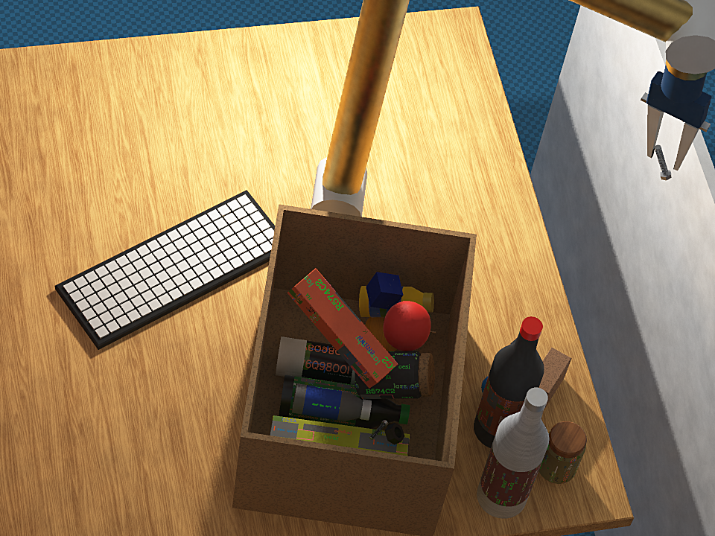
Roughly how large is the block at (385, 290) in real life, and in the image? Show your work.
Real size ~ 5.7 cm
Edge pixels: (366, 288), (402, 293)
Apparent size = sqrt((402 - 366)**2 + (293 - 288)**2) = 36 px
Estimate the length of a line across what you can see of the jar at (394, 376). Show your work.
Real size ~ 6.9 cm
Edge pixels: (394, 351), (395, 398)
Apparent size = sqrt((395 - 394)**2 + (398 - 351)**2) = 47 px
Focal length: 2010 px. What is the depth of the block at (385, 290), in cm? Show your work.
Depth = focal length * real size / apparent size = 2010 * 5.7 / 36 = 318.2 cm
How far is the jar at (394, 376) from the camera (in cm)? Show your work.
Depth = focal length * real size / apparent size = 2010 * 6.9 / 47 = 295.1 cm
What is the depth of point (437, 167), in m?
3.351
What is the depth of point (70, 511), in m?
2.937
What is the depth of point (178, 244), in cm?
319.2
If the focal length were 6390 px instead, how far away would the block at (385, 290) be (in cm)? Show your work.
Depth = focal length * real size / apparent size = 6390 * 5.7 / 36 = 1011.8 cm
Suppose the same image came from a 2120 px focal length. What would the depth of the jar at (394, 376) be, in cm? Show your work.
Depth = focal length * real size / apparent size = 2120 * 6.9 / 47 = 311.2 cm
